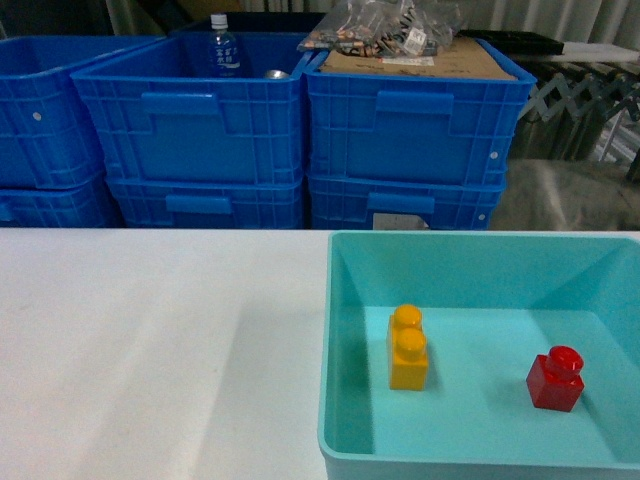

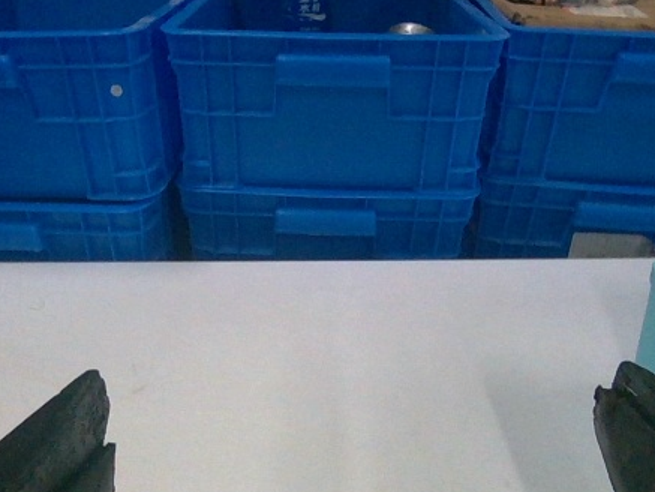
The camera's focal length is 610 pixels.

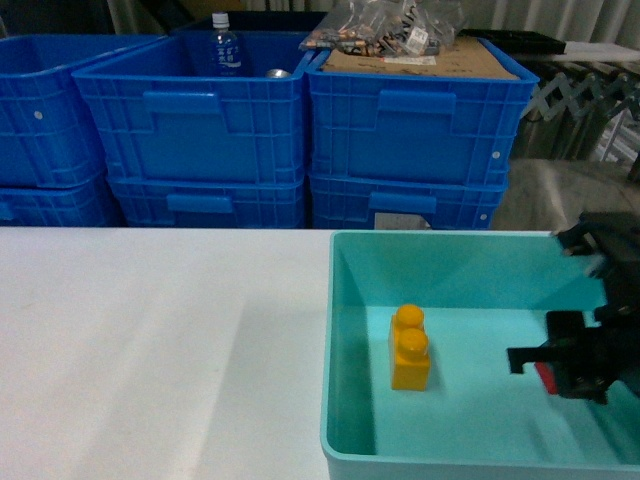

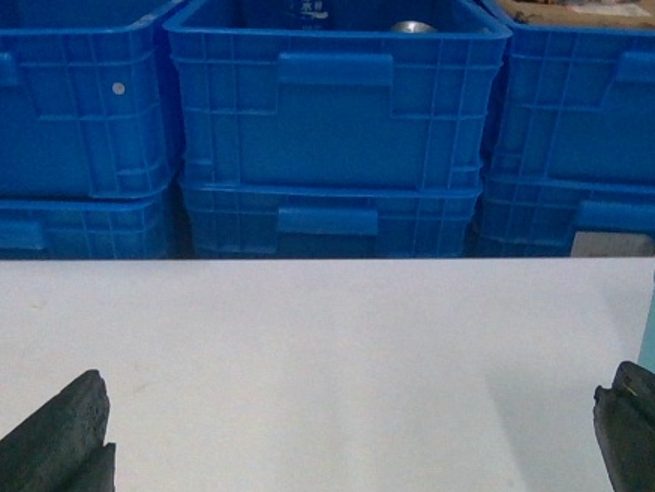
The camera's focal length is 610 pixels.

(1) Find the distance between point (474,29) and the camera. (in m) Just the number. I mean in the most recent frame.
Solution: 0.628
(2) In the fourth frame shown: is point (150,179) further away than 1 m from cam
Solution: no
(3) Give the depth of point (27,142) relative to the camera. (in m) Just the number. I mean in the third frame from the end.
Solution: 0.548
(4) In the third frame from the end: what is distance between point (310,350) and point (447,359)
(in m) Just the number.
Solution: 0.108
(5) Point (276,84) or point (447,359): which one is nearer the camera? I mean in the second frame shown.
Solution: point (447,359)
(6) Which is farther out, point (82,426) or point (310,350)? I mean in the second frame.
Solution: point (310,350)
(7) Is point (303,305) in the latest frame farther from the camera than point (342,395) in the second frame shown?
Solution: yes
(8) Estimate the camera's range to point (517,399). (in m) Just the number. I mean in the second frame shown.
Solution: 0.447
